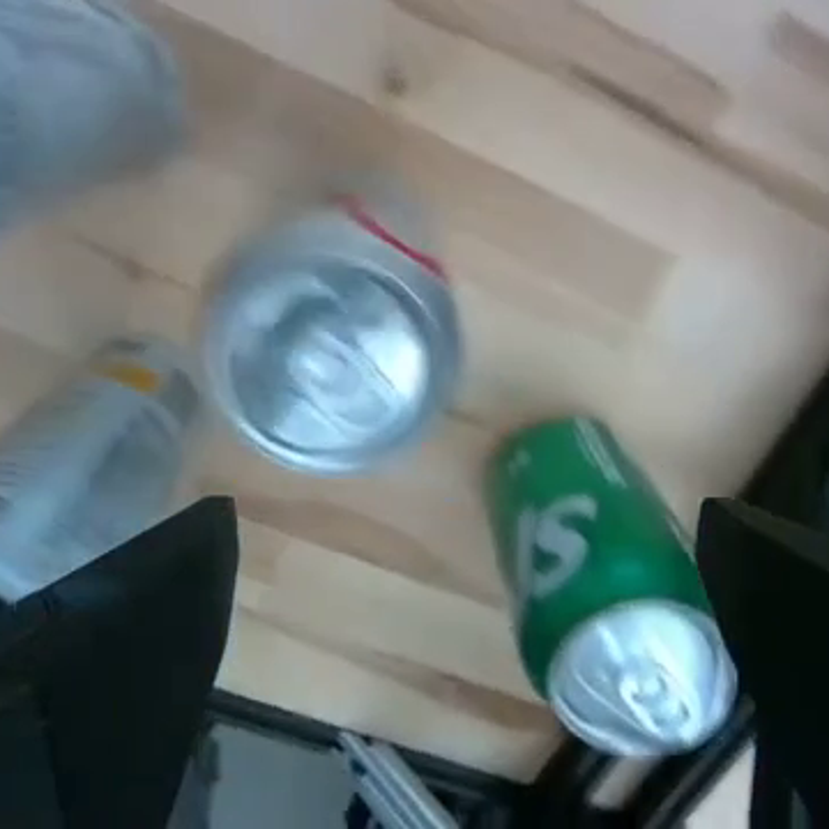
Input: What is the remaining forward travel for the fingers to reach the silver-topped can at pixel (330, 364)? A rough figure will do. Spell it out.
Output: Six centimetres.
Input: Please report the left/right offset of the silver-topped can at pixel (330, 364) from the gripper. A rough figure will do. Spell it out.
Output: Three centimetres left.
